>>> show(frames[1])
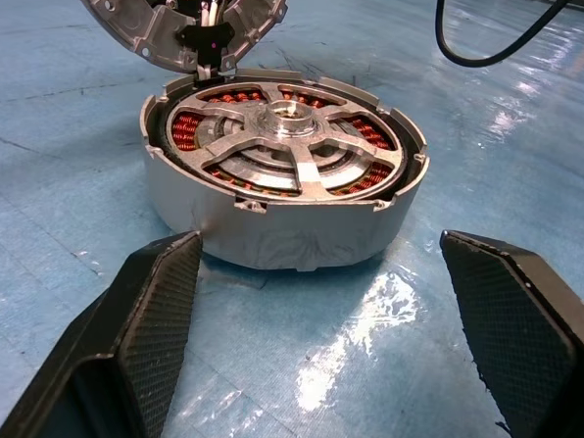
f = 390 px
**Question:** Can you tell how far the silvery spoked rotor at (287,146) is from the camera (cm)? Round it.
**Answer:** 12

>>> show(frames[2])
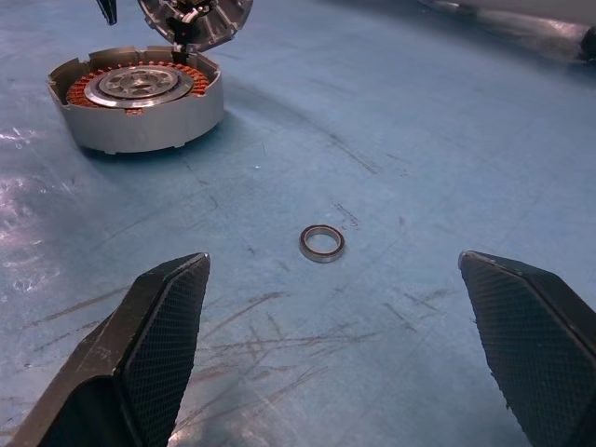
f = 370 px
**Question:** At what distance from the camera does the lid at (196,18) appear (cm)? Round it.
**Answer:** 23

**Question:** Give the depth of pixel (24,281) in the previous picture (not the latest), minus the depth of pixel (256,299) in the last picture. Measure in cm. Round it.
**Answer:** -5

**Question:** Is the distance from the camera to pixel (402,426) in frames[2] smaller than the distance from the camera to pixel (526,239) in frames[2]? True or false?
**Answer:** true

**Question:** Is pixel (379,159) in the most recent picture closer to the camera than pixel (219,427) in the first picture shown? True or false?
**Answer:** false

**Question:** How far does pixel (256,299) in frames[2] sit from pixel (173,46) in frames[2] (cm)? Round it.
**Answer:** 19

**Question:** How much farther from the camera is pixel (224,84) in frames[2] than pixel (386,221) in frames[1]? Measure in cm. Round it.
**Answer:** 17

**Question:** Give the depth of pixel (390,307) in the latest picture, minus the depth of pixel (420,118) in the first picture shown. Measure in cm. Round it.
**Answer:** -8

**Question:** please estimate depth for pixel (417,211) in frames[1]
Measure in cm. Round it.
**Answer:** 15

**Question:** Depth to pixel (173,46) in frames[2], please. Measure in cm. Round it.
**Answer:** 25

